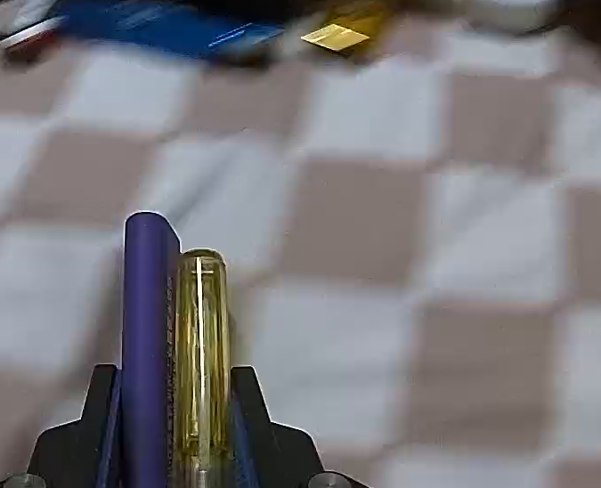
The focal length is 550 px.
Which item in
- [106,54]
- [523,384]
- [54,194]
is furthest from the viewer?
[106,54]

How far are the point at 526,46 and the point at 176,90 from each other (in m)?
0.119

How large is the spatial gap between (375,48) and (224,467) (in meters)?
0.132

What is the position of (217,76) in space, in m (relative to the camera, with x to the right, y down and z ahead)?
(-0.024, -0.052, 0.164)

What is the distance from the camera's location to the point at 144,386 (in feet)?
0.335

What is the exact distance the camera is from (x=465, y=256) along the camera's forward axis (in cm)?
13.6

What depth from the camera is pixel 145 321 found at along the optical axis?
0.109 metres

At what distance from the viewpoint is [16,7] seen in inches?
6.80

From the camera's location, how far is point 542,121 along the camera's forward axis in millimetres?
156

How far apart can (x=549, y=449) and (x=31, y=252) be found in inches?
5.56

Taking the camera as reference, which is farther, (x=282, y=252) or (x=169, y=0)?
(x=169, y=0)

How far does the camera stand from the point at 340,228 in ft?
0.459

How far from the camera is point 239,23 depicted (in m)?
0.167

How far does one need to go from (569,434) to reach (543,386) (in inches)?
0.54

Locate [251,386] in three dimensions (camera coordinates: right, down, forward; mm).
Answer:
(-9, 28, 106)

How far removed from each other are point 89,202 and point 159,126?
3.1 cm

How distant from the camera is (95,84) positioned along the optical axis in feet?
0.538

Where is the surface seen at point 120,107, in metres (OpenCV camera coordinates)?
(-0.054, -0.043, 0.160)

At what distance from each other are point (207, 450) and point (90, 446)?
24 mm

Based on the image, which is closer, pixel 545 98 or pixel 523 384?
pixel 523 384

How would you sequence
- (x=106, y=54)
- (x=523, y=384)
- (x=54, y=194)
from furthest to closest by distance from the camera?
(x=106, y=54) > (x=54, y=194) > (x=523, y=384)

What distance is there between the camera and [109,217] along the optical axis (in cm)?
14.1

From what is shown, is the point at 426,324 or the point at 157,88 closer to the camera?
the point at 426,324
